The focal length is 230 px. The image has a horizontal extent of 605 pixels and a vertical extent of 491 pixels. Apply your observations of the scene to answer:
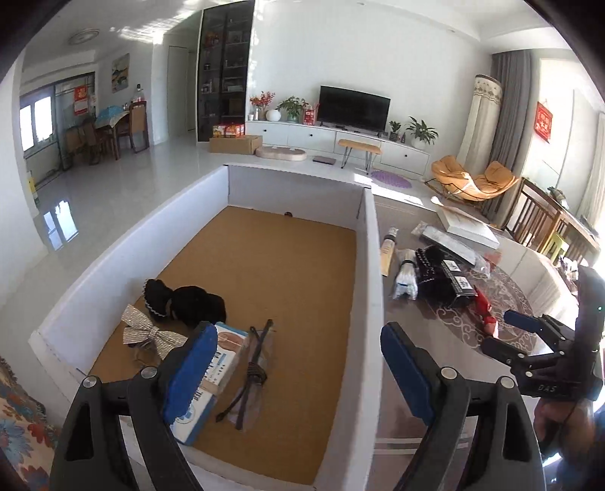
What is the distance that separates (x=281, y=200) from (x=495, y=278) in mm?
534

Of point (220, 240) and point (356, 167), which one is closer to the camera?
point (220, 240)

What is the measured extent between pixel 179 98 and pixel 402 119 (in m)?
4.07

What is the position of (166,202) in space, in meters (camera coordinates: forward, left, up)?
(0.325, 0.208, 0.095)

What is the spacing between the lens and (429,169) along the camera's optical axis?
244.5 cm

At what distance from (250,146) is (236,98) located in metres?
0.84

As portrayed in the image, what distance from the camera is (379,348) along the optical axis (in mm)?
163

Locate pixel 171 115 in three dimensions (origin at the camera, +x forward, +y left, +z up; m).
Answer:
(3.352, 2.412, 2.838)

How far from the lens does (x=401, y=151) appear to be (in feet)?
7.96

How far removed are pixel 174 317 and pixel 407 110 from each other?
319.3 centimetres

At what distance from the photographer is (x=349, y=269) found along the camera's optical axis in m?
0.38

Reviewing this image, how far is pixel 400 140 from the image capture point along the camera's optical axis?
248.5 cm

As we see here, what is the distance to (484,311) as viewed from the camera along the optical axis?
1.018 ft

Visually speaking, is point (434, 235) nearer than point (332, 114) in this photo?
Yes

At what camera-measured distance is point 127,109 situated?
2.48m

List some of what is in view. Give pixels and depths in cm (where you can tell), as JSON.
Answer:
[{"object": "glasses", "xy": [252, 374]}, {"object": "silver bow", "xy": [151, 334], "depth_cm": 20.8}, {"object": "white cardboard box", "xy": [369, 272], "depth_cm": 22.8}, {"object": "nail-cream carton", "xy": [212, 378], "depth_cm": 19.7}, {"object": "black hair tie", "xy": [189, 302]}]

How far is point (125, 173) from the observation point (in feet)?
7.58
